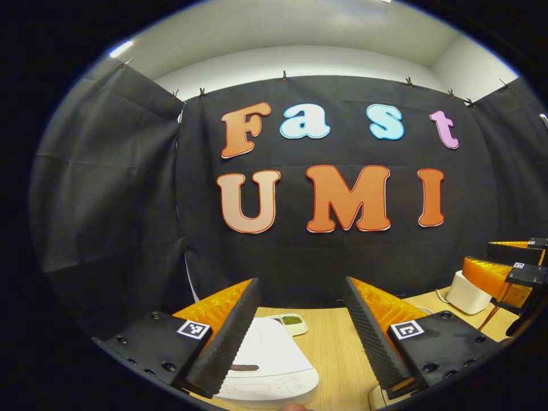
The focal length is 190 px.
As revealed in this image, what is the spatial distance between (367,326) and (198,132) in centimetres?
124.2

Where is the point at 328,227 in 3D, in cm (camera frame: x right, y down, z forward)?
(22.9, 10.6, 74.1)

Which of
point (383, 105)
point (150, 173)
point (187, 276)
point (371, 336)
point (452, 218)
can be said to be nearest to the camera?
point (371, 336)

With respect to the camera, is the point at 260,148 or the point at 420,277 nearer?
the point at 420,277

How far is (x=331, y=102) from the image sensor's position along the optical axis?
77.8 cm

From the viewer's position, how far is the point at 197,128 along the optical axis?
1.014 meters

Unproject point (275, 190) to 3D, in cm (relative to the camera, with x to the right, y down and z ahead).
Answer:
(0.6, -7.6, 83.9)

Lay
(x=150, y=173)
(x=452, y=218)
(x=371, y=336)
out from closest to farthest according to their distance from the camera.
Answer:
(x=371, y=336) < (x=452, y=218) < (x=150, y=173)

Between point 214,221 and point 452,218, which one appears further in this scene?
point 214,221

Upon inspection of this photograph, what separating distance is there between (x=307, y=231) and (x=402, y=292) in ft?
1.876

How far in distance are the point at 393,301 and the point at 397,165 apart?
779 mm

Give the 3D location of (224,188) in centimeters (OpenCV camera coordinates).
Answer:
(-27.1, -10.6, 95.7)

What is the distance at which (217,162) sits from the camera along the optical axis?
3.201 feet

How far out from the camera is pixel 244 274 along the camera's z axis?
2.949ft

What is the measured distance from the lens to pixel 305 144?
802 mm

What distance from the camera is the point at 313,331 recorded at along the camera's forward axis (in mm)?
517

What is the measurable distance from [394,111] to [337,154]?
44.8 centimetres

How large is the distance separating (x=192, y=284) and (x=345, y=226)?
3.381ft

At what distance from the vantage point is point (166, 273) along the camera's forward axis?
2.761ft

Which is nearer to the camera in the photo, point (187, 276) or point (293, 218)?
point (293, 218)

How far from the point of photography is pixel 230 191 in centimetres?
93.9

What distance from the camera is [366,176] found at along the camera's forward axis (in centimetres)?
69.4

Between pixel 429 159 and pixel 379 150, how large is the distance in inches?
10.24
